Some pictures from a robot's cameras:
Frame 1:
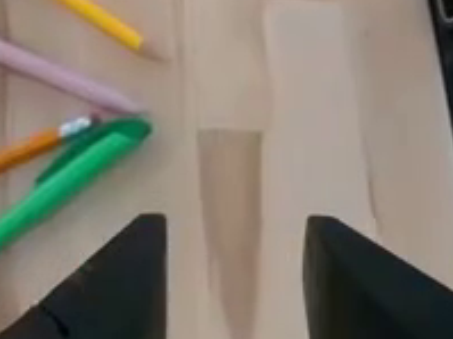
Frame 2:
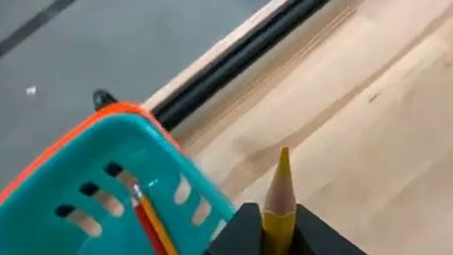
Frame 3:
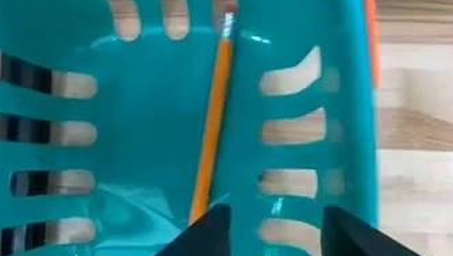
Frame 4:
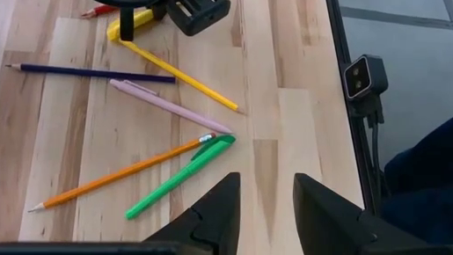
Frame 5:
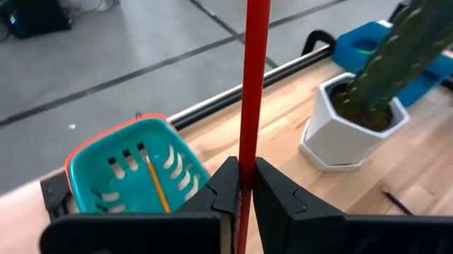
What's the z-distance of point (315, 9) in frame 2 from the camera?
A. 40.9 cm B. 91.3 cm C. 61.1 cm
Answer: A
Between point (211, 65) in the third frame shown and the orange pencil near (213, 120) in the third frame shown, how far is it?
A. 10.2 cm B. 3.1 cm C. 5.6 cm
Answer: B
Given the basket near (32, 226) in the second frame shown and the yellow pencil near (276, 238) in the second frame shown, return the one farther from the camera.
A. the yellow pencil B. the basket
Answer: B
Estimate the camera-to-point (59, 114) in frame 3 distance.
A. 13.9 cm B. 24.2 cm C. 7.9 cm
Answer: B
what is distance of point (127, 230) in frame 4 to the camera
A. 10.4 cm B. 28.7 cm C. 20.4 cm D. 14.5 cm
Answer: B
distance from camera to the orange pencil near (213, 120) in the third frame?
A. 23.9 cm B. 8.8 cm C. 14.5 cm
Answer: A
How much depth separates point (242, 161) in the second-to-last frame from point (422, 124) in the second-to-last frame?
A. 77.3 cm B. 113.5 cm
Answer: B
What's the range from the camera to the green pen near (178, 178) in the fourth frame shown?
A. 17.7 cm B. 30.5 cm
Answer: B
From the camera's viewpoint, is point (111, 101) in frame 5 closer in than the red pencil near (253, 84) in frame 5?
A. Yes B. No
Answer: B
